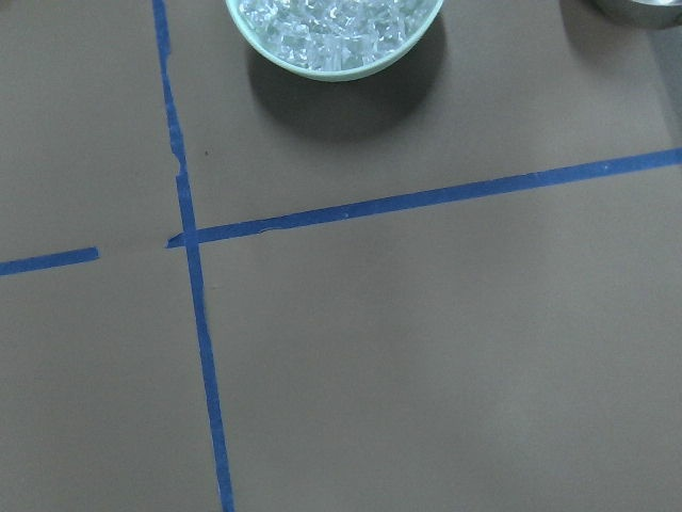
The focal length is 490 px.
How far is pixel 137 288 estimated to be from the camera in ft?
1.171

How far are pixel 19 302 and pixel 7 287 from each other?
1.5cm

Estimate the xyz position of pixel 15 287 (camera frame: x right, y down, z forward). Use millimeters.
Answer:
(-246, 25, 370)

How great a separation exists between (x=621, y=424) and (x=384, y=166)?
8.94 inches

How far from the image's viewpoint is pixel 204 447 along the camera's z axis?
0.352 m

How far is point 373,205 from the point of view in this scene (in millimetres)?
334

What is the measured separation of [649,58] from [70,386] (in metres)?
0.457

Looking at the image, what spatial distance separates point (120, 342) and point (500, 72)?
325mm

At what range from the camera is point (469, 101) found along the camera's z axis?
1.067ft

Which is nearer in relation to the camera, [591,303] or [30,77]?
[591,303]

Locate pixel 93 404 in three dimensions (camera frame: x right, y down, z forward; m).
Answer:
(-0.184, 0.111, 0.363)

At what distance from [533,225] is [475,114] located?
0.082 m

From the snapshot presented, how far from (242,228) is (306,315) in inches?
2.97

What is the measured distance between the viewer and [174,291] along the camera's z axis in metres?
0.354

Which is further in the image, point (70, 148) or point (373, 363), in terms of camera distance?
point (70, 148)

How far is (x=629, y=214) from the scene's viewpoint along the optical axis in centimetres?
31.4

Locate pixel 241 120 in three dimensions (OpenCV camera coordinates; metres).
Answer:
(-0.071, -0.094, 0.345)

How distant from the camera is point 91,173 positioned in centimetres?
36.1

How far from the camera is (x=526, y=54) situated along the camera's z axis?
320 millimetres

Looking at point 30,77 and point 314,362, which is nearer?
point 314,362

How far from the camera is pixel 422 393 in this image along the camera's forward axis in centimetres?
33.2
